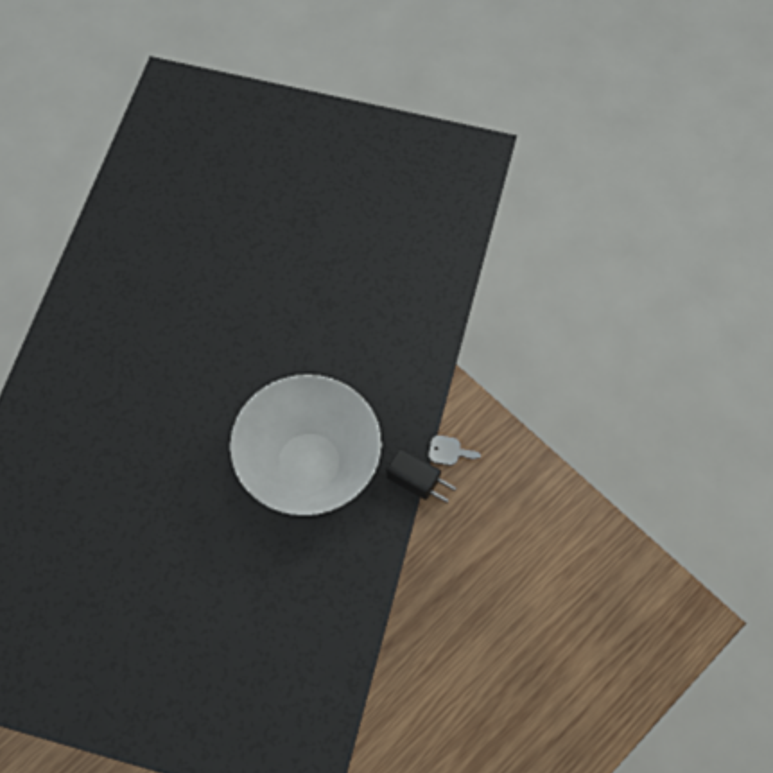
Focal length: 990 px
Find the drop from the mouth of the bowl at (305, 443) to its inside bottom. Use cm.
roughly 4 cm

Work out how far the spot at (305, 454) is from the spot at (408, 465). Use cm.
roughly 9 cm

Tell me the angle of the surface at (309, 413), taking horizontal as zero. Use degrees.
roughly 49 deg

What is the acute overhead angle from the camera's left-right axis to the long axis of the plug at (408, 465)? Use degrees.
roughly 31 deg

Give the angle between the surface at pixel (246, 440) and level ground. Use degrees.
roughly 54 deg

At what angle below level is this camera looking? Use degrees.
roughly 65 deg

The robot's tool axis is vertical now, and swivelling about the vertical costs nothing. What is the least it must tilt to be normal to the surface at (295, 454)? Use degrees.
roughly 0 deg

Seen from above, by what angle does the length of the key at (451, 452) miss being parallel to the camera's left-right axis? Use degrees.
roughly 10 deg

